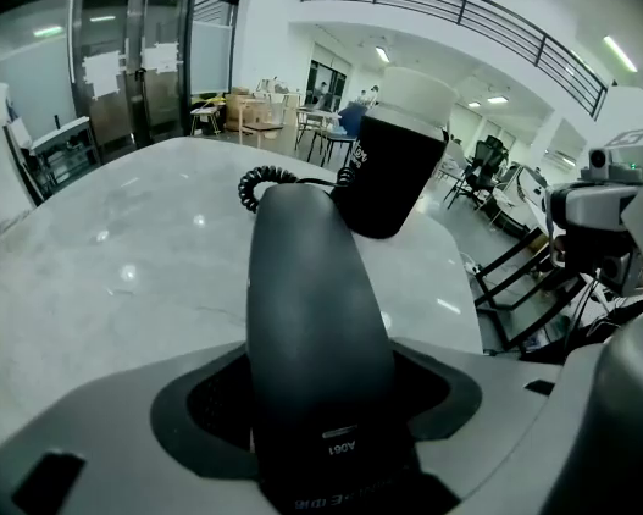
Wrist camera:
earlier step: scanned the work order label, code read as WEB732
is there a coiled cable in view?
yes, there is
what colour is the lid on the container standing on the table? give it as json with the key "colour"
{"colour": "white"}
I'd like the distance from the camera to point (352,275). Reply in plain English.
About 10.2 centimetres from the camera.
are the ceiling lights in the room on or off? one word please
on
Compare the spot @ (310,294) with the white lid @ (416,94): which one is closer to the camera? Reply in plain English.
The spot @ (310,294), by the look of it.
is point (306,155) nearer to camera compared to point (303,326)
No
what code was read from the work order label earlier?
the work order label code was read as WEB732.
